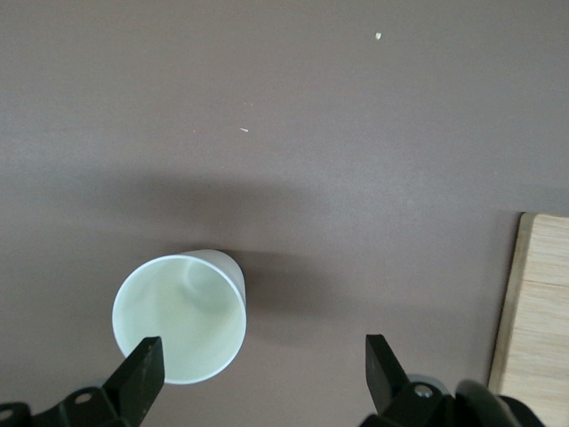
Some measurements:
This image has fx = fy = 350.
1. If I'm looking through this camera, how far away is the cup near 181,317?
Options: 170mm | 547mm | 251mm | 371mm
251mm
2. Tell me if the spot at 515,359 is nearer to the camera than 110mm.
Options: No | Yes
No
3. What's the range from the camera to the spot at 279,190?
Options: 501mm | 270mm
270mm
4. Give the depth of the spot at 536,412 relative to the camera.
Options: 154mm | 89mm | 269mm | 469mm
269mm
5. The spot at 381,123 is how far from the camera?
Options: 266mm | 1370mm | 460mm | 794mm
266mm
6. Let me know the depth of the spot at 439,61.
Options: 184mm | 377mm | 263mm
263mm
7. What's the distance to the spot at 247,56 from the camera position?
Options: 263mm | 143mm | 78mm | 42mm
263mm
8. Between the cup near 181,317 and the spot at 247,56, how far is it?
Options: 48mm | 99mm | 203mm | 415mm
203mm
